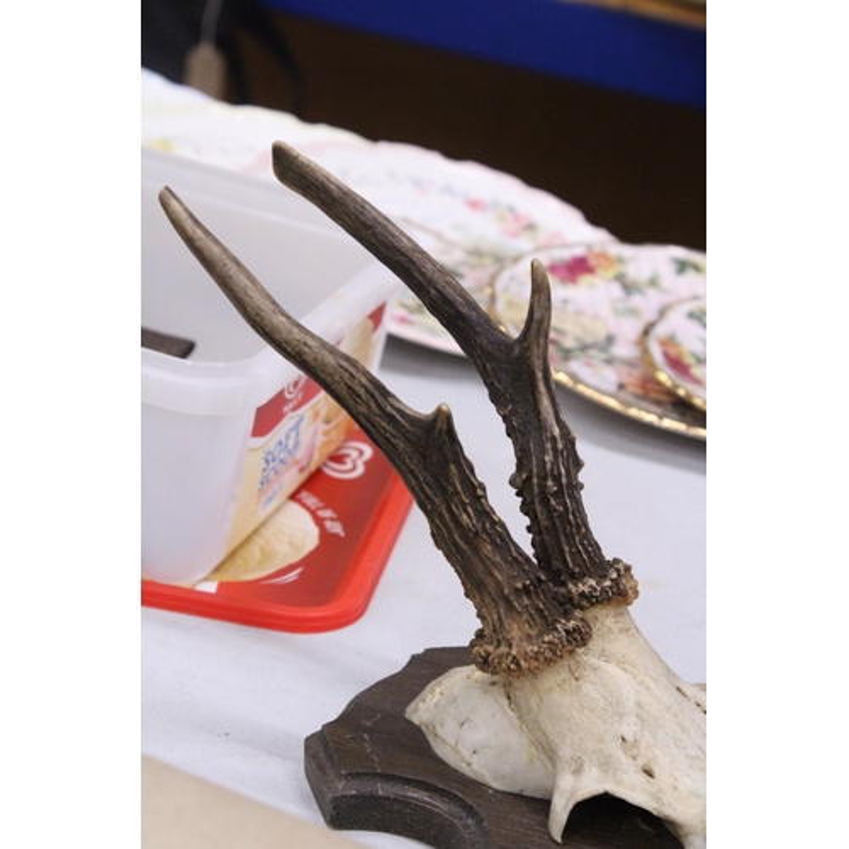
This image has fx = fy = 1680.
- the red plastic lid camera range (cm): 71
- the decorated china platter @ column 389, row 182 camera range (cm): 105
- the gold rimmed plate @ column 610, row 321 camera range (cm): 90
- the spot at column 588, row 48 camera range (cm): 143
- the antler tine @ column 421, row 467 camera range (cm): 54
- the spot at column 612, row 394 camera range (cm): 83
